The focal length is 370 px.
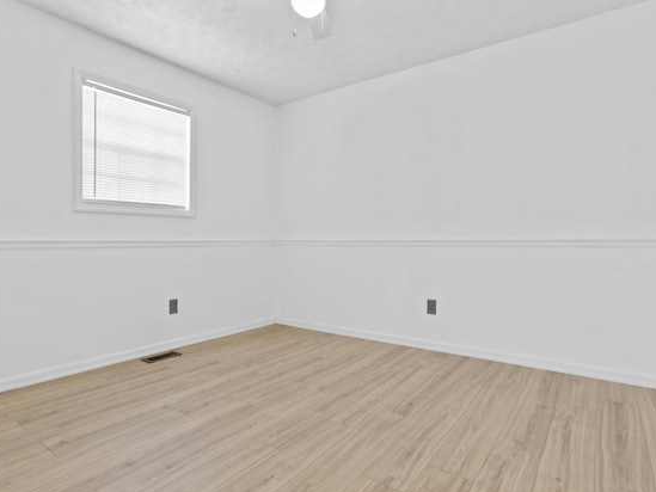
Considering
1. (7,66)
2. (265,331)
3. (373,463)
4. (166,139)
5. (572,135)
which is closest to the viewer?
(373,463)

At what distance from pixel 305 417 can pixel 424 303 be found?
166cm

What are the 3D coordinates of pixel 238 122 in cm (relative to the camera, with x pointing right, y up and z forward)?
(-90, 123, 369)

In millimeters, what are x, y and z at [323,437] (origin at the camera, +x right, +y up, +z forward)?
(-23, -864, 1683)

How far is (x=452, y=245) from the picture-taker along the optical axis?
3066mm

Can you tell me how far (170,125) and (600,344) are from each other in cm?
360

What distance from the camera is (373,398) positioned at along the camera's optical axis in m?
2.13

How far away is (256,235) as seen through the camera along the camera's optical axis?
12.8ft

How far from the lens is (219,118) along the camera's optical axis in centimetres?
349

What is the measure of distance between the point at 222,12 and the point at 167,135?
3.79 ft

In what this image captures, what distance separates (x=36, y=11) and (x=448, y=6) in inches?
102

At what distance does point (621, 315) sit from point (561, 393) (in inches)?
27.3

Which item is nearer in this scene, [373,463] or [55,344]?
[373,463]

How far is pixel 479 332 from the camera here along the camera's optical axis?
2945mm

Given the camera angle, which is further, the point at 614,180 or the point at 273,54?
the point at 273,54

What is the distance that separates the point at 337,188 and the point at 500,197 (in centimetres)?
148

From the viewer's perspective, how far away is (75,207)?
2480mm

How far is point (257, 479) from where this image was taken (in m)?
1.37

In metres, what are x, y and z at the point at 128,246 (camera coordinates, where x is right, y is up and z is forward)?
(-1.52, 0.00, 2.78)

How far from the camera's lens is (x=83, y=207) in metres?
2.51

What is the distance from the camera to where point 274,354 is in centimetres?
296

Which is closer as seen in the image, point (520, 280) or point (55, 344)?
point (55, 344)

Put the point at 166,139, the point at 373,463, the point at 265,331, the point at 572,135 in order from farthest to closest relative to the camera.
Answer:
the point at 265,331 > the point at 166,139 > the point at 572,135 > the point at 373,463
